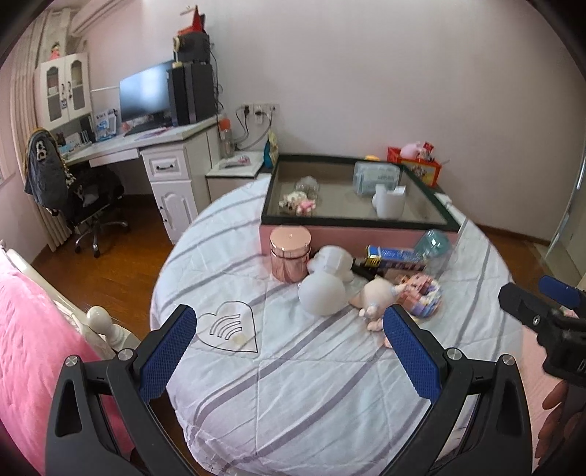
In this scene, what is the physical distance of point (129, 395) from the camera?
0.043 m

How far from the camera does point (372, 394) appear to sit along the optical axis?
15.1 cm

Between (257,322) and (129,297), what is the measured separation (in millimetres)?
1227

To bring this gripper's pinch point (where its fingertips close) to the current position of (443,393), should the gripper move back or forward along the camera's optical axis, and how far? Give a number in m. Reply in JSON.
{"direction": "back", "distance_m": 0.086}

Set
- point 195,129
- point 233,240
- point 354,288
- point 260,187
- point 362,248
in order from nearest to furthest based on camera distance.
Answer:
point 354,288 < point 362,248 < point 233,240 < point 260,187 < point 195,129

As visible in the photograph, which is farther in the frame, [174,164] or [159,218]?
[159,218]

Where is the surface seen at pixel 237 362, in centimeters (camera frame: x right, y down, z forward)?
(-4.5, 10.9, 17.9)

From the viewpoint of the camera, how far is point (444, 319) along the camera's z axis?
0.204 m

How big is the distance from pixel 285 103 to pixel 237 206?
46.46 inches

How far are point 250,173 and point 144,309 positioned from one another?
951mm

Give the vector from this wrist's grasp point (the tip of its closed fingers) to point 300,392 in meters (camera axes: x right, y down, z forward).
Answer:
(0.011, 0.091, 0.027)

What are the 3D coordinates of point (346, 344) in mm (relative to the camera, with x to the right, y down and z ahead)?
(56, 98, 194)

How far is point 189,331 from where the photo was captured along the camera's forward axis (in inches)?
3.79

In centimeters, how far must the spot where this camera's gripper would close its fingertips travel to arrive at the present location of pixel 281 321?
9.5

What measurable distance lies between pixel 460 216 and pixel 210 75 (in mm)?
1448

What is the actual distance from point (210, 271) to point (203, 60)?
1.362 m

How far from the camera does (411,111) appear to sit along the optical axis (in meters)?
1.126

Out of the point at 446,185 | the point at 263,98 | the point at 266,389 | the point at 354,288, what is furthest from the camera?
the point at 446,185

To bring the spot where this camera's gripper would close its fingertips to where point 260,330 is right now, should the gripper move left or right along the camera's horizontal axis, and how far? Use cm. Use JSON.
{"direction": "left", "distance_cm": 2.6}

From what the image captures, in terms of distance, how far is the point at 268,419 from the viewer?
139 millimetres

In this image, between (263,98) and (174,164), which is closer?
(174,164)

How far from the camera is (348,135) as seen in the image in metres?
1.316

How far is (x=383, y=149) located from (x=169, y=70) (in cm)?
141.3

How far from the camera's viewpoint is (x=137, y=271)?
1.195 m

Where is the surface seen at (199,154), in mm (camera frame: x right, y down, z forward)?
(-483, -474, 1107)

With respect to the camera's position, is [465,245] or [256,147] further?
[256,147]

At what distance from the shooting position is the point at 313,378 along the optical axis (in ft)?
0.550
